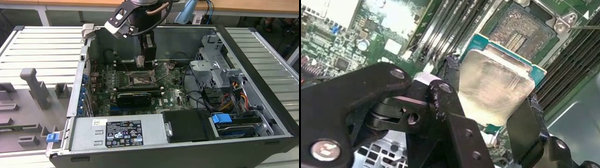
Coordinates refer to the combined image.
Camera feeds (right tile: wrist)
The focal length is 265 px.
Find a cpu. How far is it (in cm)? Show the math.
Location: (492, 84)
Edge pixels: (459, 68), (522, 101)
Size in pixels = √((522 − 459)² + (101 − 68)²) = 71 px
Real size ≈ 4.1 cm
Distance from the camera = focal length × real size / size in pixels = 265 × 4.1 / 71 = 15.3 cm
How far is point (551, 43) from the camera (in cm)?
24.7
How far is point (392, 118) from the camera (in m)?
0.106
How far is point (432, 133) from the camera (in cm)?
9.9
